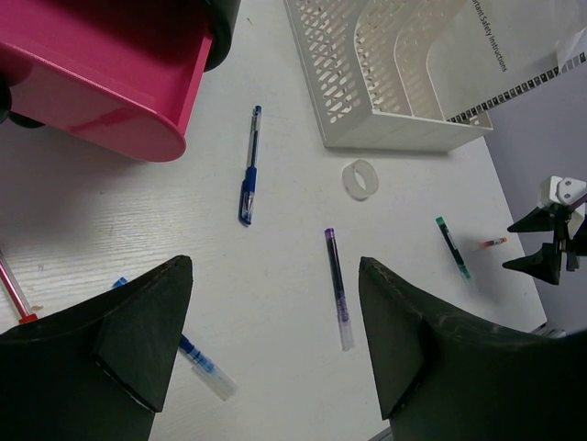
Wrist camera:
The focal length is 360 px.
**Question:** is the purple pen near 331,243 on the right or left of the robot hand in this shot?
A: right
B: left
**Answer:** A

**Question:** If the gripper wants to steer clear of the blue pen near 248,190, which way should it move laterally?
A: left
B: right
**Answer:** B

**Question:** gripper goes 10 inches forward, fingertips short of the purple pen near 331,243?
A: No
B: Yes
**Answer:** A

